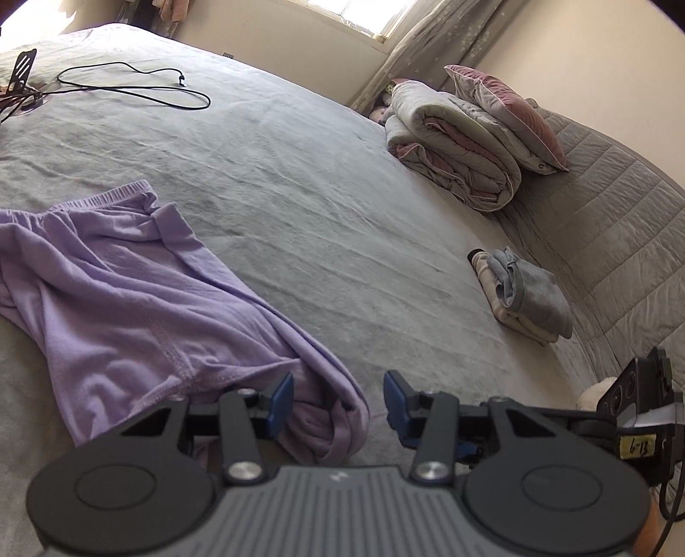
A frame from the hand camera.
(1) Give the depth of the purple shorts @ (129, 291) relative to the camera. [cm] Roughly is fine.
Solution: approximately 17 cm
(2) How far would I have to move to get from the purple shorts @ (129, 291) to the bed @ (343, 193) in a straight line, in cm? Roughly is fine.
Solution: approximately 42 cm
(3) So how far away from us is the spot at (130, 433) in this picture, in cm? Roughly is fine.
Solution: approximately 7 cm
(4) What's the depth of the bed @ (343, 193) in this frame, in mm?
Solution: approximately 527 mm
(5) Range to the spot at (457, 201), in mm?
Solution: approximately 978 mm
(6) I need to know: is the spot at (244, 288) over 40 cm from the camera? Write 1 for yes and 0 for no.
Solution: 0
